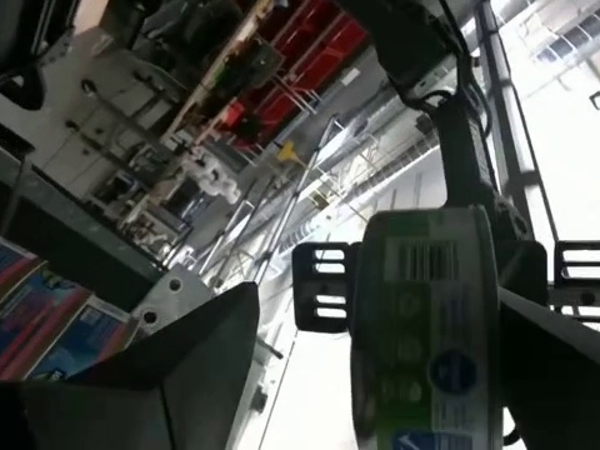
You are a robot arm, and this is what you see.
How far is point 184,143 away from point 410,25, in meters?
about 3.23 m
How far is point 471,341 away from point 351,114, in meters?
about 4.93 m
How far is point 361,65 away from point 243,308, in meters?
about 4.61 m
